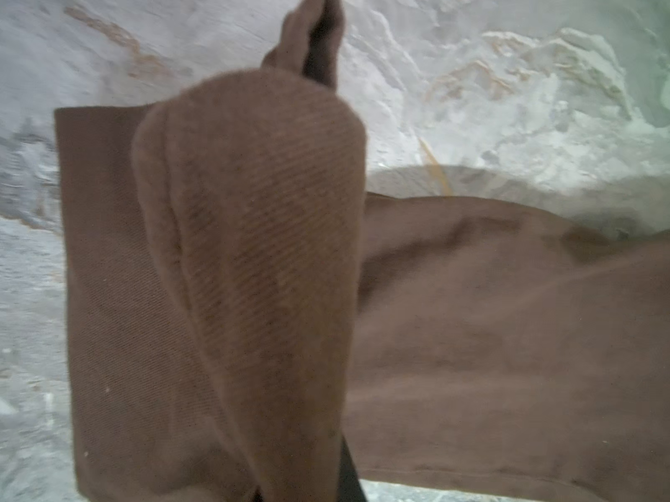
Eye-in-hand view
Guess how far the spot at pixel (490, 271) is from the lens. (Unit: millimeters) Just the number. 212
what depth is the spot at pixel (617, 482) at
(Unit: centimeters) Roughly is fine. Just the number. 26
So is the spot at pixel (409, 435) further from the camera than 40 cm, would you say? No
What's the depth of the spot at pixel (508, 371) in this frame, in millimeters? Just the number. 226
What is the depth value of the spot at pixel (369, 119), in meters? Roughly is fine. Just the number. 0.20
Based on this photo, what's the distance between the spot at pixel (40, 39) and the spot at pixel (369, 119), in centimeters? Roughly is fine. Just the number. 22
